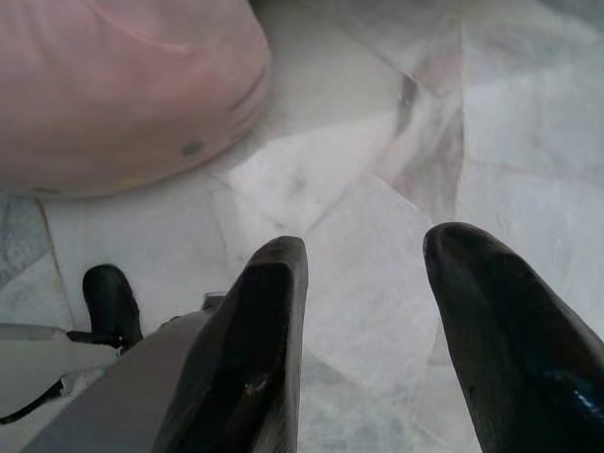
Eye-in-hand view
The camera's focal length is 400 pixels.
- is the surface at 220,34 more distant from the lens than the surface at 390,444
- No
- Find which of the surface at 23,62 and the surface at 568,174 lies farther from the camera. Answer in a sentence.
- Of the two, the surface at 23,62 and the surface at 568,174, the farther is the surface at 568,174.
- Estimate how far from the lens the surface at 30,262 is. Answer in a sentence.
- Judging by eye, the surface at 30,262 is 630 mm from the camera.
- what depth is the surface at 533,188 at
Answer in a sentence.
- In this image, the depth of the surface at 533,188 is roughly 658 mm.
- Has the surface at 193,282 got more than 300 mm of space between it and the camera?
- Yes
